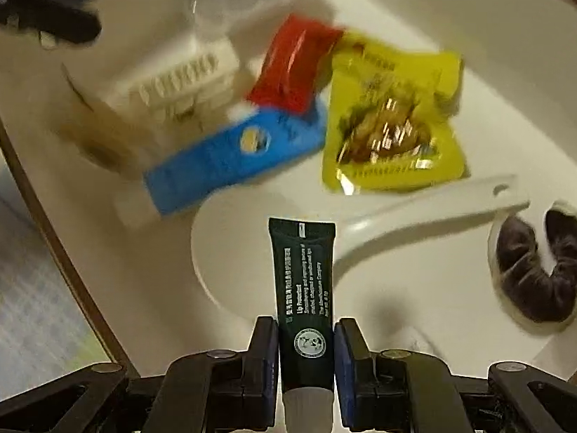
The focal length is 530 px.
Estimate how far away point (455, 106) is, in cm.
31.1
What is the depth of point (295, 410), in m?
0.129
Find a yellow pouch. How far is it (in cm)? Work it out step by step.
Pixel: (391, 140)
Endpoints: (328, 114), (446, 114)
Size in the image = 446 - 328 = 118 px
Physical size ≈ 6.9 cm
Distance from the camera = focal length × physical size / size in the image = 530 × 6.9 / 118 = 31.0 cm
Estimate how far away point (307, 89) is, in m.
0.314
